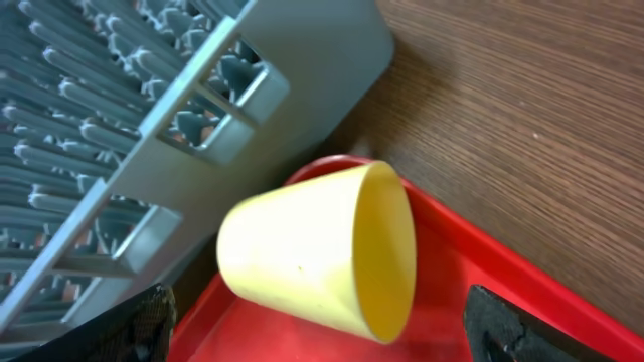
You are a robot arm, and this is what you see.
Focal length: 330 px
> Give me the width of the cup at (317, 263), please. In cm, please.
approximately 6.8 centimeters
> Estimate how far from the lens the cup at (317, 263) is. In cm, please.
approximately 12.4 centimeters
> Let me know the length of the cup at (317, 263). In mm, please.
approximately 97 millimeters
